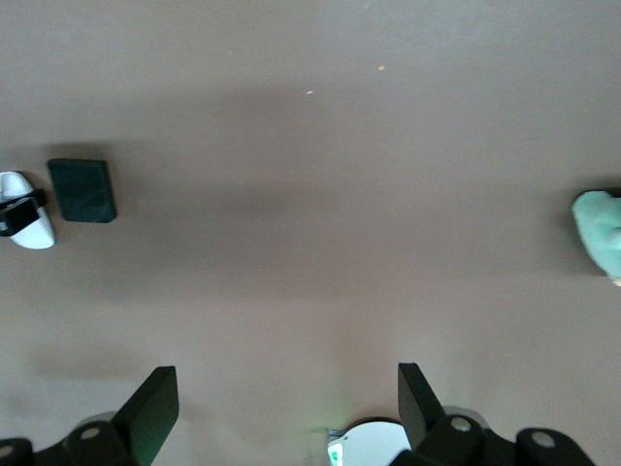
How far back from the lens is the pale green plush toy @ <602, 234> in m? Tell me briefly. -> 0.405 m.
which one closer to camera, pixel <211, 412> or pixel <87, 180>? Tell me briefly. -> Pixel <87, 180>, by the look of it.
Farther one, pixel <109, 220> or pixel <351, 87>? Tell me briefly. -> Pixel <109, 220>, by depth.
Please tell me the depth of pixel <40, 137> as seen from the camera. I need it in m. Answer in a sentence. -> I'd estimate 0.474 m.
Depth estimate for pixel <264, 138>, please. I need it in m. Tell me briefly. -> 0.454 m, roughly.
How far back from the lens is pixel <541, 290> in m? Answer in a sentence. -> That's 0.519 m.
